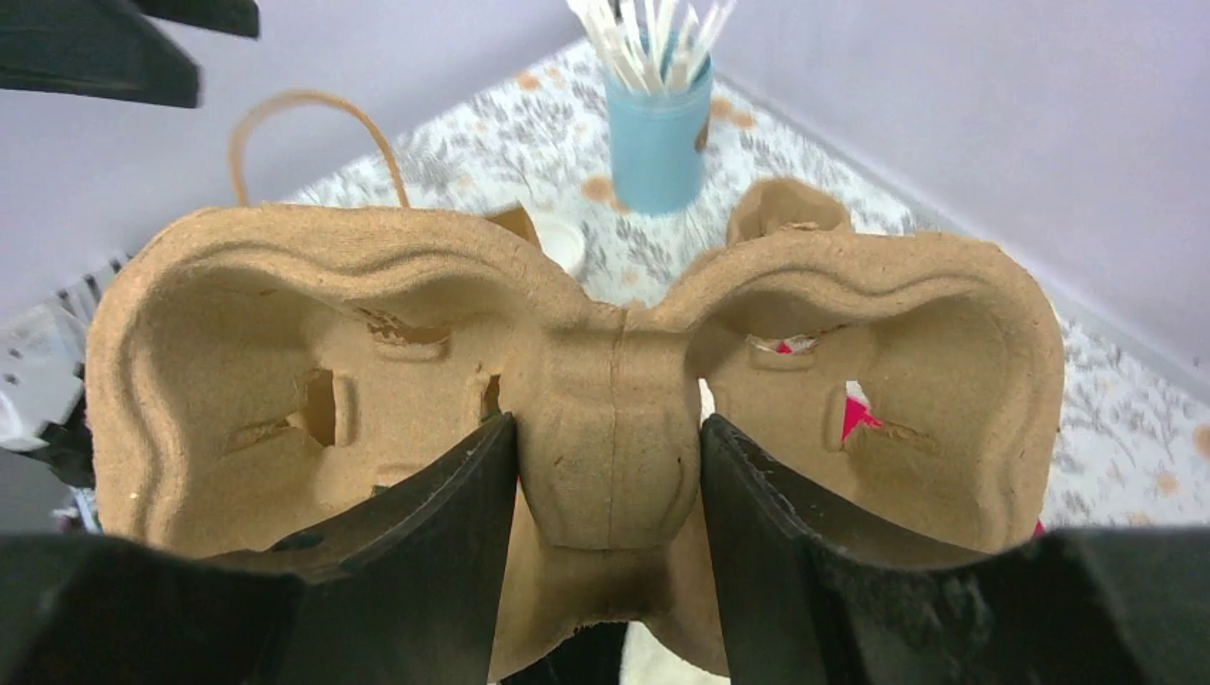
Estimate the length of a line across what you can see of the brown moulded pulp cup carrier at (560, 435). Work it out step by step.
True size ≈ 21.2 cm
Edges: (93, 458), (1058, 412)
Size in pixels = √((1058 - 93)² + (458 - 412)²) = 966 px
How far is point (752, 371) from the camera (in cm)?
16.5
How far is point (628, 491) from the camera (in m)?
0.13
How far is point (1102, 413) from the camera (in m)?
0.55
